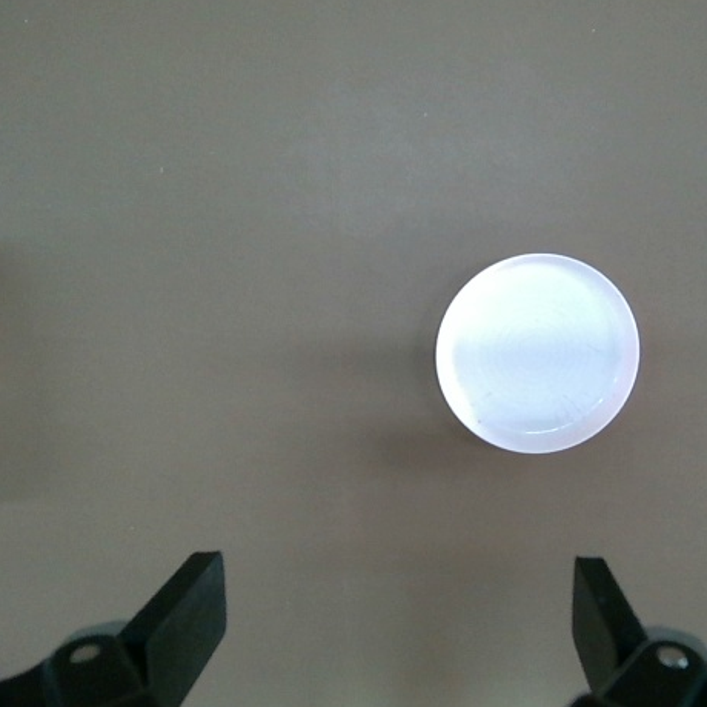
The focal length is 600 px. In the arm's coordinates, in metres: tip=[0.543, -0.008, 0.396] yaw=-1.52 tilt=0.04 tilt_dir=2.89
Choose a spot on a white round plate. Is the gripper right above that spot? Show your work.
White round plate: at (538, 352)
Where the gripper would land: (432, 352)
Gap right in the image ≈ 0.098 m
Gap up in the image ≈ 0.000 m
Image right, in the arm's axes = (cos(yaw), sin(yaw)) = (cos(-1.52), sin(-1.52)) = (0.051, -0.999)
Image up, in the arm's axes = (-sin(yaw), cos(yaw)) = (0.999, 0.051)
Move = gap right * image right + gap up * image up = 0.098 * (0.051, -0.999) + 0.000 * (0.999, 0.051) = (0.005, -0.098) m
New position = tip + move = (0.543, -0.008) + (0.005, -0.098) = (0.548, -0.106) m
Distance to move = sqrt(0.005^2 + (-0.098)^2) = 0.098 m
Lined up (within 0.02 m)? 0.098 >= 0.02, so no
